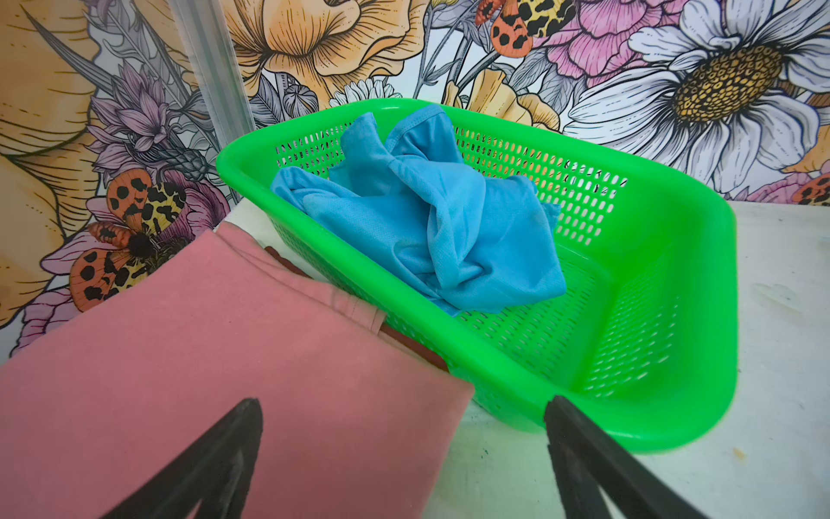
Is the green basket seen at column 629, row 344 beyond where the jaws end up after a 40 mm advance along their pointing direction? (yes/no)
=> Yes.
Is the green basket found on the right side of the jaws from the camera's view? (yes/no)
=> Yes.
